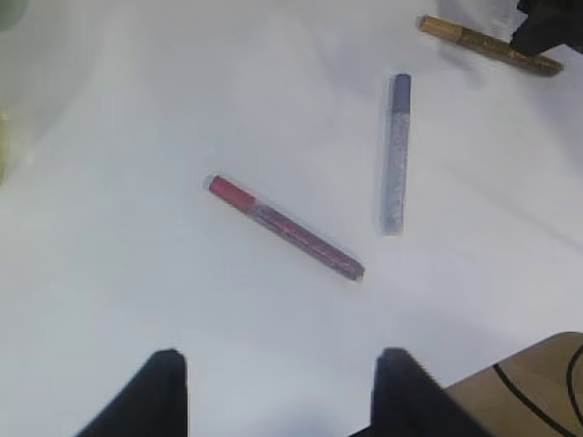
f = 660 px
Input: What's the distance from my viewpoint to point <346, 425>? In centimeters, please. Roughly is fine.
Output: 47 cm
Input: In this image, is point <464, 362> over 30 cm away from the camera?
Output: Yes
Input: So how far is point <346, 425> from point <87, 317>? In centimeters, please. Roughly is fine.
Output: 20 cm
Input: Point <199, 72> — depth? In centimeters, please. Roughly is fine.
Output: 49 cm
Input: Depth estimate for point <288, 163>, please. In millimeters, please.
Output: 498 mm
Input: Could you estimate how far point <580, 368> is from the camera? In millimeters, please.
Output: 1387 mm
